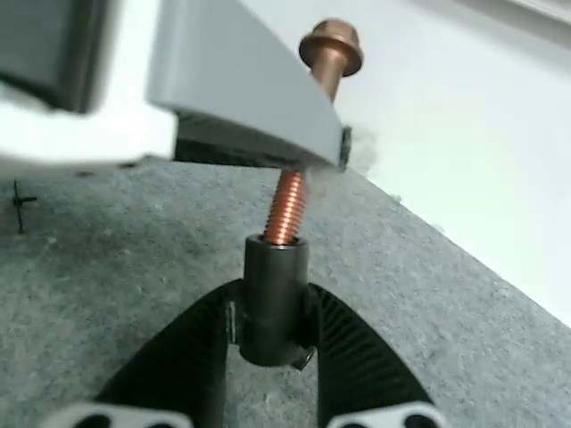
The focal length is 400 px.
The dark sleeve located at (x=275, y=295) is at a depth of 112 mm.
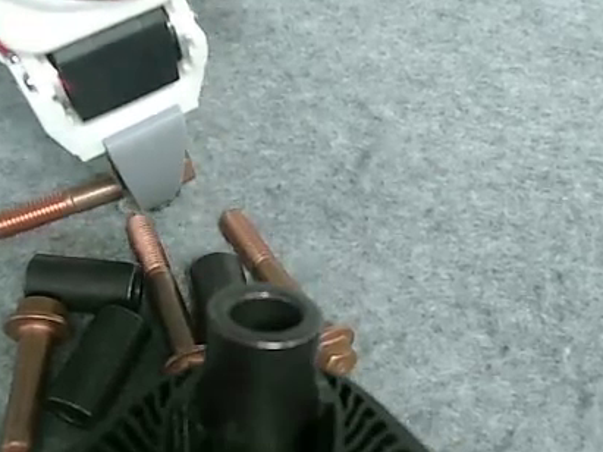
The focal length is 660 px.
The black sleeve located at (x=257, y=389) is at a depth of 106 mm.
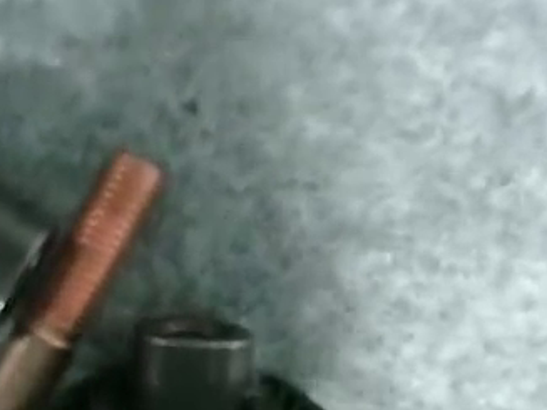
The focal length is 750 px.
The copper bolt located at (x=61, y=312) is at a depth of 107 mm.
